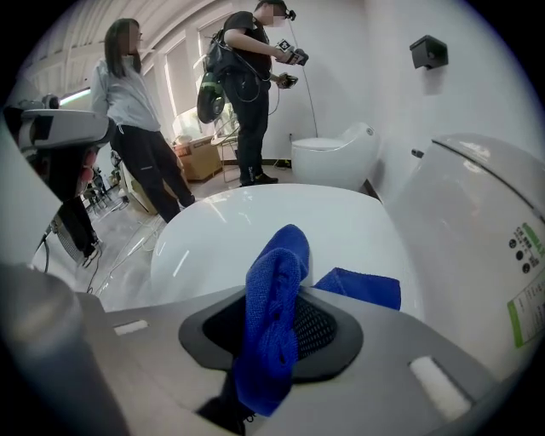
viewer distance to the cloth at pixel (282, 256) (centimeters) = 9.6
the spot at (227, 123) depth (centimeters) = 205.8
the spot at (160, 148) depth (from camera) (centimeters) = 70.0
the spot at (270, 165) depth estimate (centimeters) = 184.7
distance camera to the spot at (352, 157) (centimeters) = 73.6
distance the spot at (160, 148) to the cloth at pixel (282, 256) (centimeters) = 116.6
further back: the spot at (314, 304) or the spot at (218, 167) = spot at (218, 167)
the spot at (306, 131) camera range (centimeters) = 141.5
